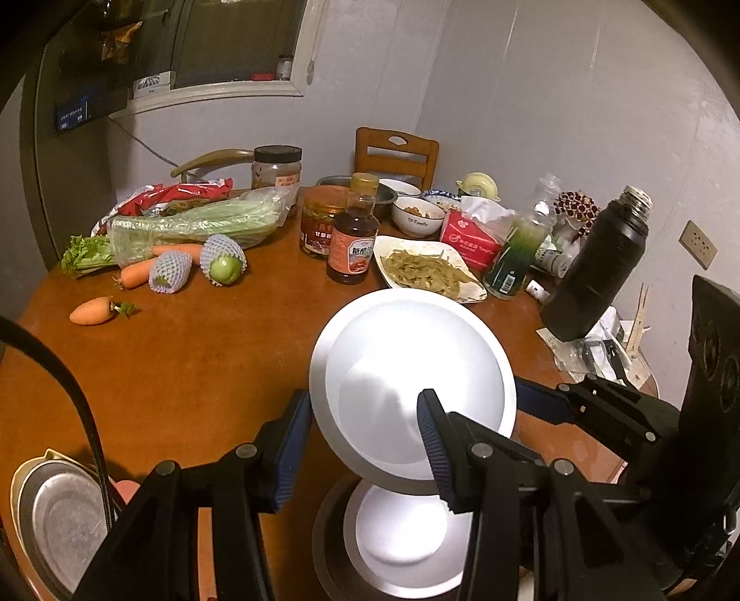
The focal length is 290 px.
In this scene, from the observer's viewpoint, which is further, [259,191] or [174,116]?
[174,116]

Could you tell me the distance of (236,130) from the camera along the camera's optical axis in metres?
0.957

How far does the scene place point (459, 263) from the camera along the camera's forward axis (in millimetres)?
463

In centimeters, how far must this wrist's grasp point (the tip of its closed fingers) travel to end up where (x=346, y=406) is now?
2.8

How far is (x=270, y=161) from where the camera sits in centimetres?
42.9

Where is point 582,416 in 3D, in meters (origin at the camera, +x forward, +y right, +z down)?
(0.119, 0.120, 0.052)

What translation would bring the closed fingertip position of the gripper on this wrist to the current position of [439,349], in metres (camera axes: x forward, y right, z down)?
(0.040, 0.045, -0.019)

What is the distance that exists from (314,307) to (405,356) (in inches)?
8.25

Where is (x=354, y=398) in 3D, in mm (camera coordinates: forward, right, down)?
(158, -8, 43)

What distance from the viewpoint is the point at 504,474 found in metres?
0.065

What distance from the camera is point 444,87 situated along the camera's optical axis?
976 millimetres

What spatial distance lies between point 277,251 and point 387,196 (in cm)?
27.4

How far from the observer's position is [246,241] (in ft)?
1.296

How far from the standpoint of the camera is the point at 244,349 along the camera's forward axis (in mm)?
289

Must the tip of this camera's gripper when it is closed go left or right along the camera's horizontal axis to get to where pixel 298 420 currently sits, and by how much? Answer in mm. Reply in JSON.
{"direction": "left", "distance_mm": 25}

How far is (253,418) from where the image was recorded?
23.7 cm

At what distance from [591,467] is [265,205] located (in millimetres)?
594

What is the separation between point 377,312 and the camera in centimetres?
15.4

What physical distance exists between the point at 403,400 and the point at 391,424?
1.7 centimetres

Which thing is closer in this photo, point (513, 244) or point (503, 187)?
point (513, 244)

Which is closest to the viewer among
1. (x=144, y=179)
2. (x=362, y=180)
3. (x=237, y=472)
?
(x=237, y=472)

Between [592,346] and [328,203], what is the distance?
50.5 centimetres

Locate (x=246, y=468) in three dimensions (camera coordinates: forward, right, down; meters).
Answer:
(0.069, -0.035, 0.042)

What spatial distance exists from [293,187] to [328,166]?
1.044m

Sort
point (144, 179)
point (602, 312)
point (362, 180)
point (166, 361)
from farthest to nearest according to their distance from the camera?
point (144, 179), point (602, 312), point (362, 180), point (166, 361)

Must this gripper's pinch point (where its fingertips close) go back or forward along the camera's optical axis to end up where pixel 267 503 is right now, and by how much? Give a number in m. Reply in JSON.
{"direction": "back", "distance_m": 0.066}

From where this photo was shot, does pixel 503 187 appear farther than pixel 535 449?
Yes
